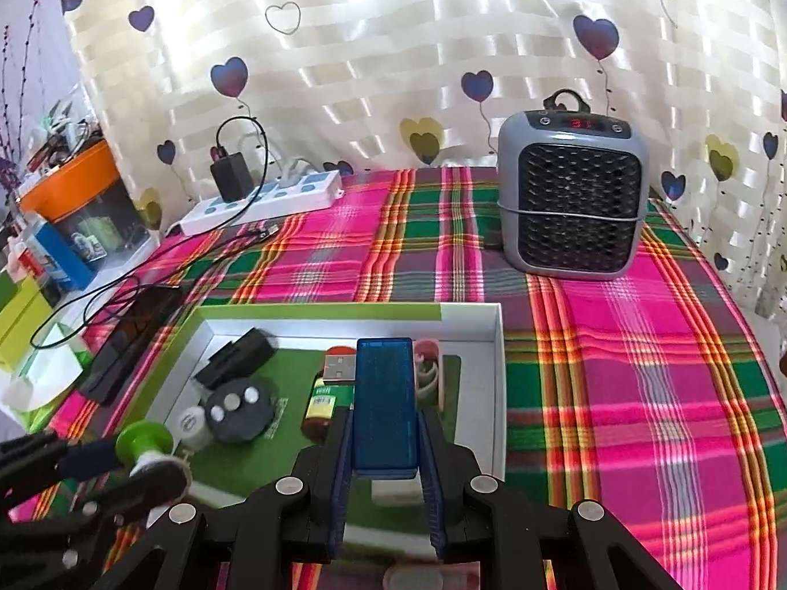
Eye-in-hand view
### Ignoring the half of the frame that the grey fan heater is missing from, which half remains to look at, left or right?
A. right
B. left
A

### Where should a highlight box go to cover the plaid cloth near [643, 400], right or left?
A. right
B. left
A

### Suppose you trimmed away the right half of the picture. Would most of the grey fan heater remain?
A. yes
B. no
B

